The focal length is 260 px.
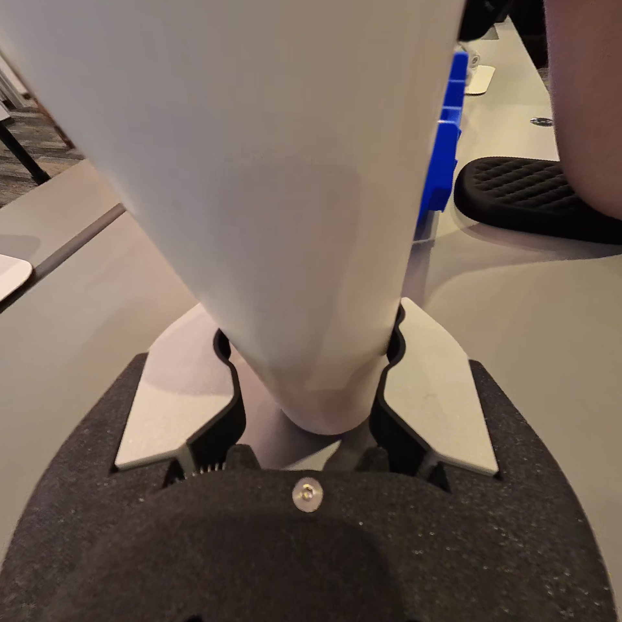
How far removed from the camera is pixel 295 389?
10.1cm

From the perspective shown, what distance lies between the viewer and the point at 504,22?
1.023 metres

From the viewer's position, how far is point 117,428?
0.209 ft

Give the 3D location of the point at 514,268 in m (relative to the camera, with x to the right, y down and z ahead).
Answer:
(0.189, -0.039, 0.243)

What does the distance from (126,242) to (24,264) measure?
99 millimetres

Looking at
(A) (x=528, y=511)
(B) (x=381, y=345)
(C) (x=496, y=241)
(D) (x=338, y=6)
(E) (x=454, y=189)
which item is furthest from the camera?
(E) (x=454, y=189)

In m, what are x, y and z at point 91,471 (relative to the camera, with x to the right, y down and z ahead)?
(-0.047, 0.034, 0.056)

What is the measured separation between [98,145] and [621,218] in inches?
13.72

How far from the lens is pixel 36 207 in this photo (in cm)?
34.8

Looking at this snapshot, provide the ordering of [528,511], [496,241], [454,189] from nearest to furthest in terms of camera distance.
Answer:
[528,511]
[496,241]
[454,189]

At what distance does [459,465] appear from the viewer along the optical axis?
0.059 meters

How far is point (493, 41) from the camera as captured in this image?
0.859m

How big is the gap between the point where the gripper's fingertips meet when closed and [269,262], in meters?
0.092

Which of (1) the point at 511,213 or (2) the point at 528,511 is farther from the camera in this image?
(1) the point at 511,213

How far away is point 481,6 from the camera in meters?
0.153

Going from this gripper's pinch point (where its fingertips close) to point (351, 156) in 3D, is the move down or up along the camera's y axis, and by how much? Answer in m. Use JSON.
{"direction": "up", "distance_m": 0.016}

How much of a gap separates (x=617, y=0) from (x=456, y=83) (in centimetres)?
20.0

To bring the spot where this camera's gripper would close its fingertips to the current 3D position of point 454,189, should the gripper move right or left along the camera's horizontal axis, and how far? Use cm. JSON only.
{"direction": "right", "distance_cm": 17.6}

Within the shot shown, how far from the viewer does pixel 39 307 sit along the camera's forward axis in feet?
0.792

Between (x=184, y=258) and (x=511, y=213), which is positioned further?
(x=511, y=213)

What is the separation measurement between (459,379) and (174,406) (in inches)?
3.25

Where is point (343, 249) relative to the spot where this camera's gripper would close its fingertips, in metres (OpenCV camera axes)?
(0.008, -0.005, -0.091)

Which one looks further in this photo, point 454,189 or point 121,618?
point 454,189

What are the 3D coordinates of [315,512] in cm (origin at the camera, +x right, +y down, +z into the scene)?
(0.1, 3.6, 4.7)

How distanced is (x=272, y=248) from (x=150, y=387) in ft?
0.187

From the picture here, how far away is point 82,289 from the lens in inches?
9.97

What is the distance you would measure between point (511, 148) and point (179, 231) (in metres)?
0.504
